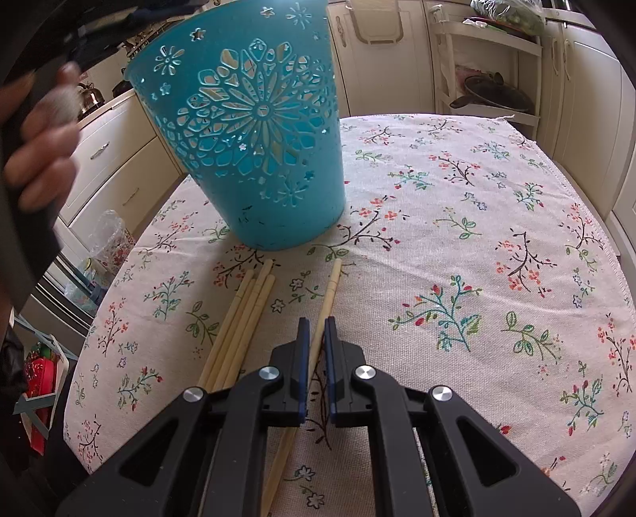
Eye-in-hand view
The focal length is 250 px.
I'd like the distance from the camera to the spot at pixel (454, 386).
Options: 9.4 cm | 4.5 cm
9.4 cm
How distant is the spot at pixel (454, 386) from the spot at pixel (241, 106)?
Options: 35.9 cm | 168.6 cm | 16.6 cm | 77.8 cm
16.6 cm
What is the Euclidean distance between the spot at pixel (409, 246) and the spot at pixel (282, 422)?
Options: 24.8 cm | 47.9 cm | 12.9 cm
12.9 cm
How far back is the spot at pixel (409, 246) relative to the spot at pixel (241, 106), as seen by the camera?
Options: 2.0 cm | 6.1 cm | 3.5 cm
6.1 cm
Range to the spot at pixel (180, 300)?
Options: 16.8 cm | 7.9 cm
16.8 cm
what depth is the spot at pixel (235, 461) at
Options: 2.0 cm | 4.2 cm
4.2 cm
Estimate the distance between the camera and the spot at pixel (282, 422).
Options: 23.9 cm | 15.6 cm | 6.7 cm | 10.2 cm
6.7 cm
